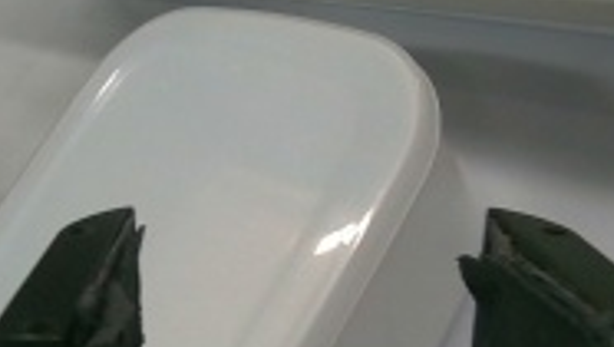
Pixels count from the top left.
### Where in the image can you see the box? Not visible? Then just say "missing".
(212, 262)

